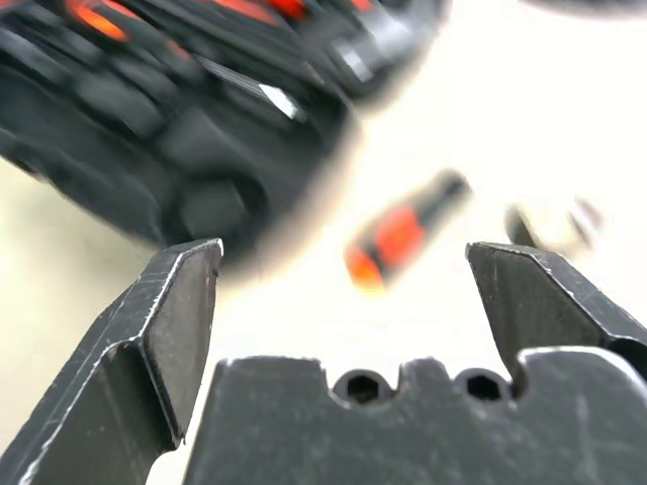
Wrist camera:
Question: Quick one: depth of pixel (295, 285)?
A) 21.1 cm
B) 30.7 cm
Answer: A

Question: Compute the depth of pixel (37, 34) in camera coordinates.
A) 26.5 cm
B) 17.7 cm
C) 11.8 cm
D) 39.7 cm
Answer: A

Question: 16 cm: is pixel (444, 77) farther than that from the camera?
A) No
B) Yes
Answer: B

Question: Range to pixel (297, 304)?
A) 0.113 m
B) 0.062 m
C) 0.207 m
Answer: C

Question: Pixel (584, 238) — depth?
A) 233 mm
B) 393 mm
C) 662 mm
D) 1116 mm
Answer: A

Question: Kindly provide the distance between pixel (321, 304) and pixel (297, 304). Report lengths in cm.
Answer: 1.3 cm.

